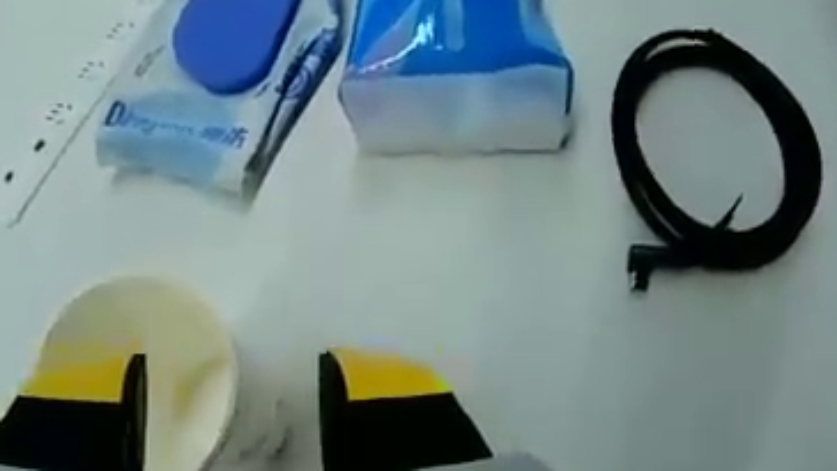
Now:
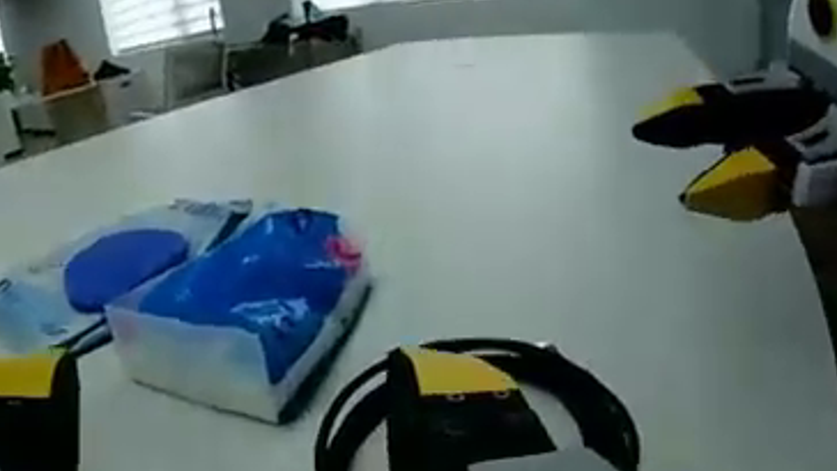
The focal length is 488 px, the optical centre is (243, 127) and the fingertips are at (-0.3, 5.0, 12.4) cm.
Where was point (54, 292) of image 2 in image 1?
[184, 89]
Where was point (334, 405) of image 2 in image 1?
[612, 109]
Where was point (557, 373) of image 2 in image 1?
[733, 56]
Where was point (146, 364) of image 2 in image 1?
[393, 132]
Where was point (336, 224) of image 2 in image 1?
out of view
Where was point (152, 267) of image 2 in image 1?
[283, 12]
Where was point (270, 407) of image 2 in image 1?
[557, 135]
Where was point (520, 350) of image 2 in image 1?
[705, 38]
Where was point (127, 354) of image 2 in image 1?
[367, 129]
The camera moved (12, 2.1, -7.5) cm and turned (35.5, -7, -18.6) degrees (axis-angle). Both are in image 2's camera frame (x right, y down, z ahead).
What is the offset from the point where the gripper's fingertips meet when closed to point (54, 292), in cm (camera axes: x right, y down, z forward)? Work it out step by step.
In image 1: (184, 89)
Lens distortion: too large to triangulate
Depth by eye ≈ 33.2 cm
Right of the camera ≈ -14.2 cm
Down from the camera ≈ 12.4 cm
Offset = (right, down, depth) - fingertips = (-14.2, 12.4, 33.2) - (-0.3, 5.0, 12.4) = (-13.9, 7.4, 20.8) cm
Is that point where the fingertips would close? no
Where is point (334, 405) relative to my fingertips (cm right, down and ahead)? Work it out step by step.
In image 1: (612, 109)
Lens distortion: too large to triangulate
Depth by eye ≈ 17.8 cm
Right of the camera ≈ 3.8 cm
Down from the camera ≈ 11.7 cm
Offset = (right, down, depth) - fingertips = (3.8, 11.7, 17.8) - (-0.3, 5.0, 12.4) = (4.1, 6.7, 5.4) cm
Is that point where the fingertips would close? no
